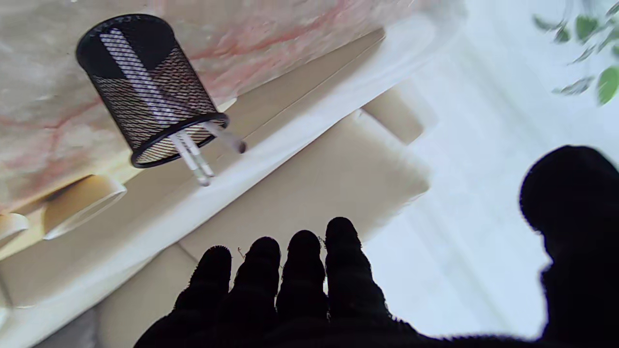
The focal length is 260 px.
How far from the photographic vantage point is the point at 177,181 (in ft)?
1.470

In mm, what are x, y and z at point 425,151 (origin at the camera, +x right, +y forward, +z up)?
(267, 563, 46)

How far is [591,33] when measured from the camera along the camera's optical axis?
689 mm

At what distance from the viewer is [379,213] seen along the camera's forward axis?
499 mm

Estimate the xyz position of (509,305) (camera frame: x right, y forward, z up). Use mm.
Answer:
(430, 535, -273)

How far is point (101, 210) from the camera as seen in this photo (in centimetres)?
42.6

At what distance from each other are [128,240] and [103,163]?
0.142 m

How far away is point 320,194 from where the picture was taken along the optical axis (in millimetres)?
499

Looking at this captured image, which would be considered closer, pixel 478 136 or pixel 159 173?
pixel 159 173

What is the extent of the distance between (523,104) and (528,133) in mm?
73

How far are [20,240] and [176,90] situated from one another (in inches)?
16.96

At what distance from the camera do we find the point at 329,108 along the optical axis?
536 millimetres

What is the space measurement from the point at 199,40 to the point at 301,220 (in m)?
0.323

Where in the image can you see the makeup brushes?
[193, 154]

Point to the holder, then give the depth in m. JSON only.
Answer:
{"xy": [147, 91], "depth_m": 0.201}

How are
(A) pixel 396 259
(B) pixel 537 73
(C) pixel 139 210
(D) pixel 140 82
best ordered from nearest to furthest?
(D) pixel 140 82 < (C) pixel 139 210 < (A) pixel 396 259 < (B) pixel 537 73

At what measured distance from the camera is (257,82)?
493 mm

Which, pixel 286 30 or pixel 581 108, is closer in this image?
pixel 286 30

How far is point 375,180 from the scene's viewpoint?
20.19 inches
